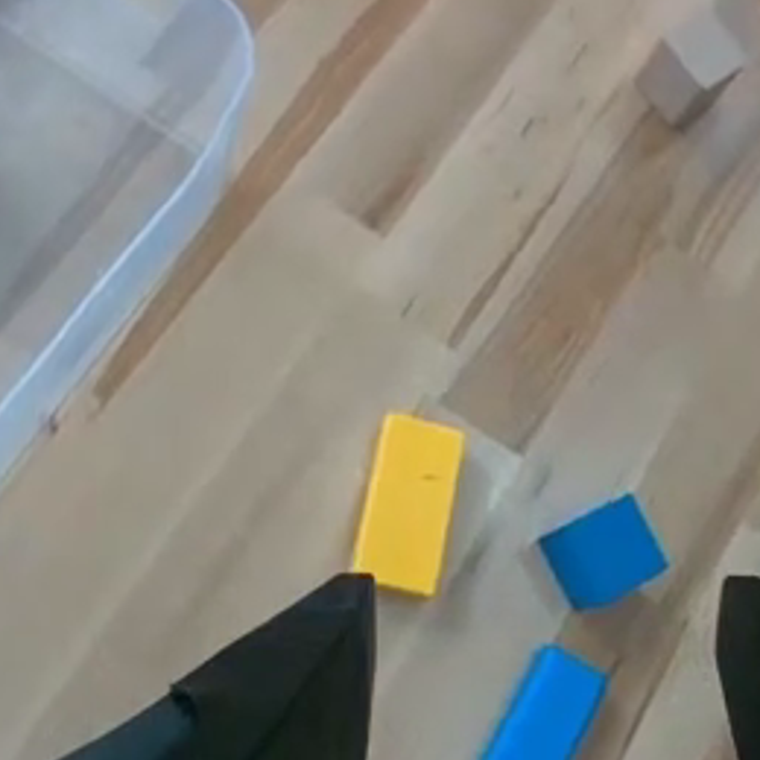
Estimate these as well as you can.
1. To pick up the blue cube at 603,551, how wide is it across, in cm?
4.0
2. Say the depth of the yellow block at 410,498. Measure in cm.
33.1
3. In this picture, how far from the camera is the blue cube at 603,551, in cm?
32.9
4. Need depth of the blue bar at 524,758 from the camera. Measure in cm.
32.0
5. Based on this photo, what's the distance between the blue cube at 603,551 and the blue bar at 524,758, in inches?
3.0
